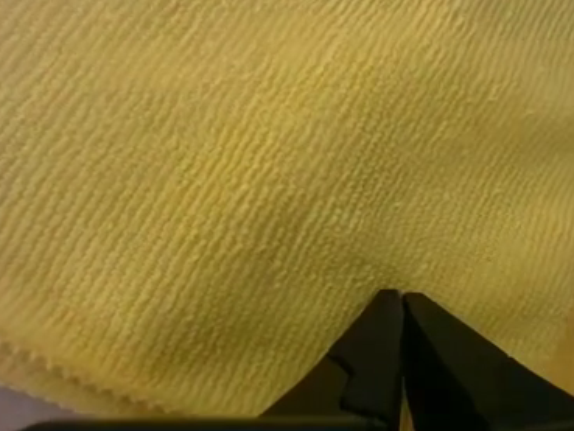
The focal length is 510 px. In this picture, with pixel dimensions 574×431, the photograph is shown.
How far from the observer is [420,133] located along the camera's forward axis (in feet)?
0.332

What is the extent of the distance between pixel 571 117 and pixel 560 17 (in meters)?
0.023

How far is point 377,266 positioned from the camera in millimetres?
101

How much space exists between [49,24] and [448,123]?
76 mm

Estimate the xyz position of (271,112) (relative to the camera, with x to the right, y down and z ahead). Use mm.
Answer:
(-3, -20, 98)

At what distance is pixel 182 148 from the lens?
0.096 meters

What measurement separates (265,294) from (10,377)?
44 millimetres

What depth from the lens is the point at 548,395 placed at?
0.058 m

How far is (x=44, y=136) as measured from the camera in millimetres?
93

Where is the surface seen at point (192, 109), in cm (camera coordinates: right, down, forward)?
(-1.7, -2.0, 9.7)

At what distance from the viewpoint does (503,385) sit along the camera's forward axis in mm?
62

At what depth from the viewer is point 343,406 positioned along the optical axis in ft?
0.193

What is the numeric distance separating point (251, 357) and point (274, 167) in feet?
0.120

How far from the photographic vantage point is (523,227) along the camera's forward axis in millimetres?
104

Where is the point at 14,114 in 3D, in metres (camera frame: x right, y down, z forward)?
(-0.046, -0.017, 0.092)

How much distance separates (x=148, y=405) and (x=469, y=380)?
5.9cm

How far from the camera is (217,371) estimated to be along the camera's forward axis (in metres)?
0.097
